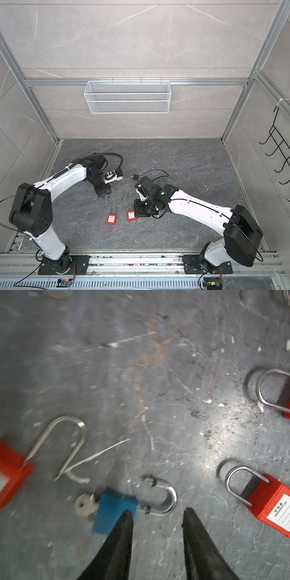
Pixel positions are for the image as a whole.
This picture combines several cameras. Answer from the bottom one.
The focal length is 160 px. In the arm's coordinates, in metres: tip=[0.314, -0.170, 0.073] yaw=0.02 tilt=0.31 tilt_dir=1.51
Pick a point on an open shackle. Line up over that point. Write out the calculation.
Open shackle: at (83, 429)
Spot straight below the gripper: (155, 472)
Gap right in the picture ≈ -0.063 m
Gap up in the picture ≈ 0.040 m
Picture right, in the arm's axes = (cos(yaw), sin(yaw)) = (cos(0.02), sin(0.02)) = (1.000, 0.020)
Picture up, in the arm's axes = (-sin(yaw), cos(yaw)) = (-0.020, 1.000)
Move = gap right × picture right + gap up × picture up = -0.063 × (1.000, 0.020) + 0.040 × (-0.020, 1.000) = (-0.064, 0.039) m
Target = tip + move = (0.314, -0.170) + (-0.064, 0.039) = (0.250, -0.131) m
Length of the move = √((-0.064)² + 0.039²) = 0.075 m
Lined up before the move (within 0.02 m)? 0.075 ≥ 0.02, so no
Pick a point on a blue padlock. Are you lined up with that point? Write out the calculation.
Blue padlock: at (113, 512)
Spot straight below the gripper: (155, 472)
Gap right in the picture ≈ -0.038 m
Gap up in the picture ≈ -0.030 m
Picture right, in the arm's axes = (cos(yaw), sin(yaw)) = (cos(0.02), sin(0.02)) = (1.000, 0.020)
Picture up, in the arm's axes = (-sin(yaw), cos(yaw)) = (-0.020, 1.000)
Move = gap right × picture right + gap up × picture up = -0.038 × (1.000, 0.020) + (-0.030) × (-0.020, 1.000) = (-0.037, -0.031) m
Target = tip + move = (0.314, -0.170) + (-0.037, -0.031) = (0.277, -0.201) m
Length of the move = √((-0.037)² + (-0.031)²) = 0.048 m
Lined up (within 0.02 m)? 0.048 ≥ 0.02, so no
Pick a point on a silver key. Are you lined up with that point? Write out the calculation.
Silver key: at (85, 506)
Spot straight below the gripper: (155, 472)
Gap right in the picture ≈ -0.066 m
Gap up in the picture ≈ -0.027 m
Picture right, in the arm's axes = (cos(yaw), sin(yaw)) = (cos(0.02), sin(0.02)) = (1.000, 0.020)
Picture up, in the arm's axes = (-sin(yaw), cos(yaw)) = (-0.020, 1.000)
Move = gap right × picture right + gap up × picture up = -0.066 × (1.000, 0.020) + (-0.027) × (-0.020, 1.000) = (-0.065, -0.028) m
Target = tip + move = (0.314, -0.170) + (-0.065, -0.028) = (0.249, -0.198) m
Length of the move = √((-0.065)² + (-0.028)²) = 0.071 m
Lined up (within 0.02 m)? 0.071 ≥ 0.02, so no
